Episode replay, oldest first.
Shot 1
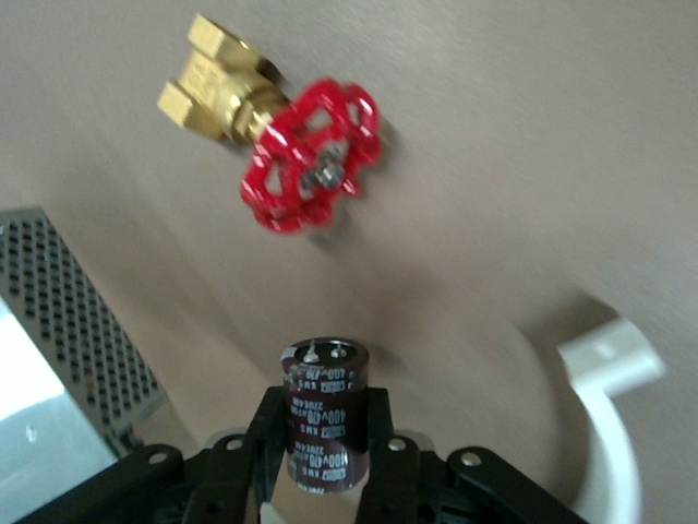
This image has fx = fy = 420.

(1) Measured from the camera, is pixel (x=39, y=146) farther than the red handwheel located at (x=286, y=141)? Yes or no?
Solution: Yes.
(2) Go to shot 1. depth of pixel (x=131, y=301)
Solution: Approx. 191 mm.
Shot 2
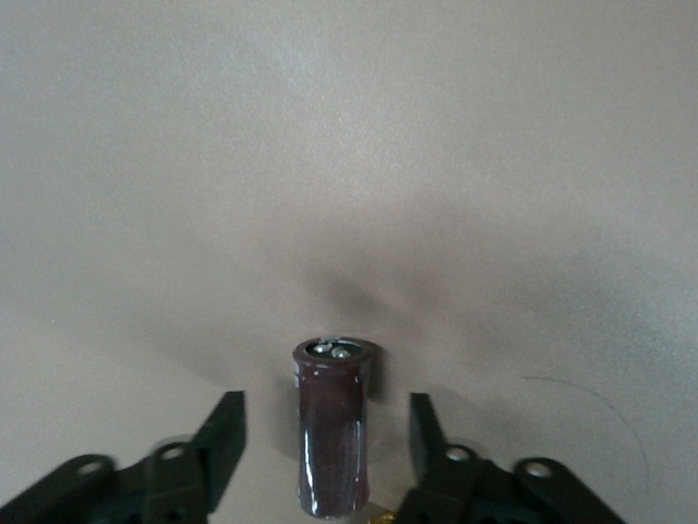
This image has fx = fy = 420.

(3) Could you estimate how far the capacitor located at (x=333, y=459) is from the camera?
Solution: Approx. 149 mm.
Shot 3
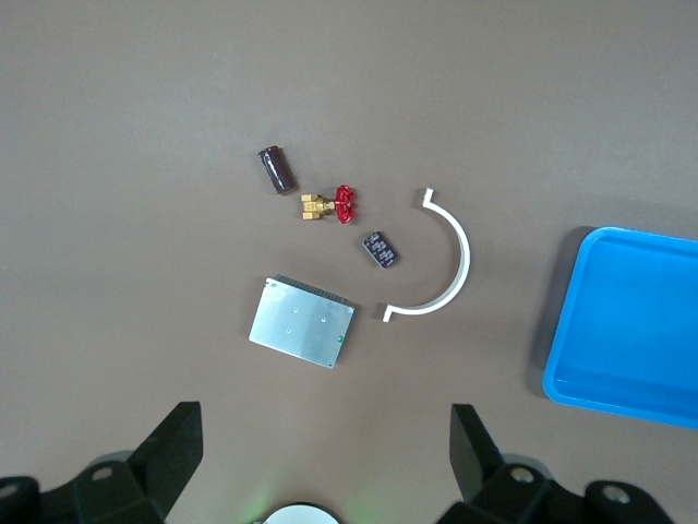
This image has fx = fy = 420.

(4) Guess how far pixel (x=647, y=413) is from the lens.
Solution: Approx. 607 mm.
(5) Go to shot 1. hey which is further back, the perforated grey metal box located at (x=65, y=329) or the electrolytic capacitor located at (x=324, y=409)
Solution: The perforated grey metal box.
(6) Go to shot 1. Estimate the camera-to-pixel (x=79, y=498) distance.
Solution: Approx. 94 mm.
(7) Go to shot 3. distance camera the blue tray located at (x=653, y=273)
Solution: Approx. 599 mm.
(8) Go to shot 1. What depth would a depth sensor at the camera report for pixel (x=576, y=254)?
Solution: Approx. 143 mm.
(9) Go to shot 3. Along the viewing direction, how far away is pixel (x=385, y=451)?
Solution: Approx. 672 mm.
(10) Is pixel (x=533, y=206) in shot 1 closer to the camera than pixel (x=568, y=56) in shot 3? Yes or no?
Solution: Yes.
